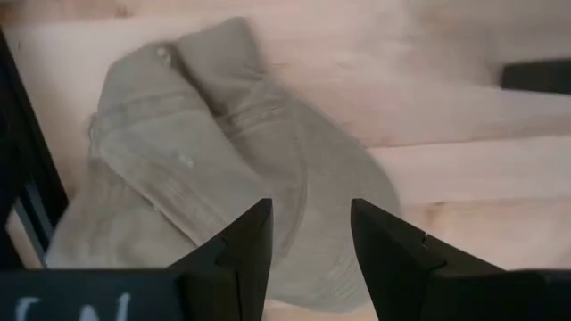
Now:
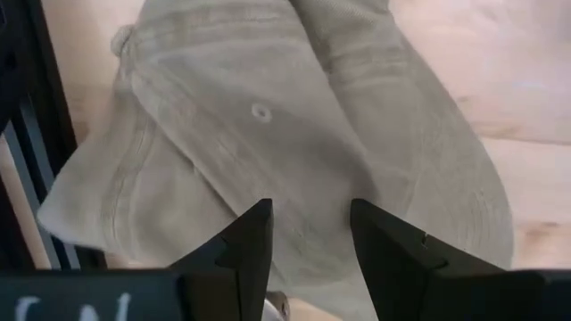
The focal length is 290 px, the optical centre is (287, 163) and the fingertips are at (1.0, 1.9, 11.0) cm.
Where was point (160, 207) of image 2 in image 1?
[133, 239]
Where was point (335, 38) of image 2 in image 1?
[228, 103]
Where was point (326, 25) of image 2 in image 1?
[220, 95]
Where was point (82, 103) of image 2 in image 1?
[69, 172]
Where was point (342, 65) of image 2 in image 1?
[236, 119]
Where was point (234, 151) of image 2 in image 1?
[180, 189]
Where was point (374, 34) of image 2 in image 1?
[252, 96]
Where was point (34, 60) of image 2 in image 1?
[30, 149]
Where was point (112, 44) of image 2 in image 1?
[83, 129]
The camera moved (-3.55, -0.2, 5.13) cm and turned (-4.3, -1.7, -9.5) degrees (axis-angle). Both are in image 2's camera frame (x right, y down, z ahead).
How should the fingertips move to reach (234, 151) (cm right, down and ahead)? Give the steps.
Match in image 1: (180, 189)
Lens distortion: small
With the camera's turn undone = (180, 189) rotated by (4.3, 1.7, 9.5) degrees = (189, 150)
Shift in x = 189 − 234 = -45 px
Pixels from centre = 189 − 287 = -98 px
Depth = (focal length × move right − pixels from centre × move ahead) ÷ shift = (290 × (-3.55) − (-98) × 5.13) ÷ (-45) = (-1029.5 − (-502.74)) ÷ (-45) = -526.76 ÷ (-45) = 11.7 cm
Right of the camera = (x − centre x) × depth ÷ focal length = (234 − 287) × 11.7 ÷ 290 = -2.1 cm
Down from the camera = (y − centre y) × depth ÷ focal length = (151 − 163) × 11.7 ÷ 290 = -0.5 cm
Offset = (right, down, depth) − fingertips = (-2.1, -0.5, 11.7) − (1.0, 1.9, 11.0) = (-3.1, -2.4, 0.7) cm
Is that point where the fingertips would close? no
